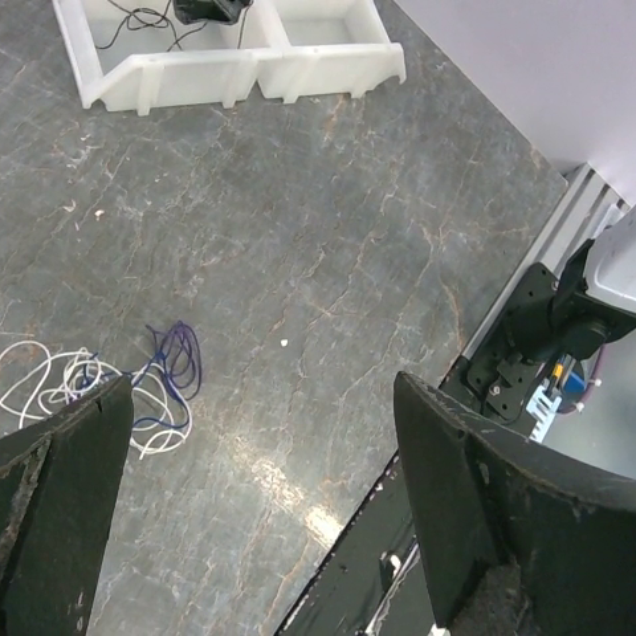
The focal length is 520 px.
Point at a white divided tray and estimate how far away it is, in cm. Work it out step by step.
Location: (357, 53)
Edges: (69, 57), (403, 57)
Size in the image = 403 - 69 = 334 px
Actual size: about 33.5 cm
Distance = focal length * actual size / size in the image = 520 * 33.5 / 334 = 52.2 cm
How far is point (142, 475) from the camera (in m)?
0.414
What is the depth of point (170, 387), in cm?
43.9
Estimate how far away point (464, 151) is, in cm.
64.1
